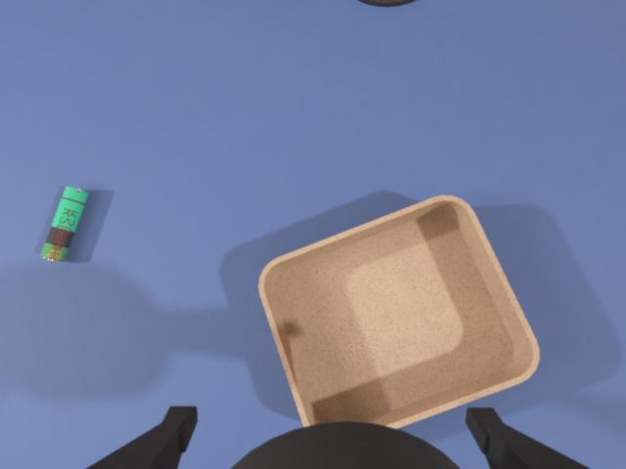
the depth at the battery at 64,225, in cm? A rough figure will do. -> 28
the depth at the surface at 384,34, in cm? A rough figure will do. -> 29
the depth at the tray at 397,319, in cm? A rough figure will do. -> 25
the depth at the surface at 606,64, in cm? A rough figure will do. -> 27
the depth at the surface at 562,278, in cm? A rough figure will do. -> 25
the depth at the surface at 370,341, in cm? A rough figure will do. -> 25
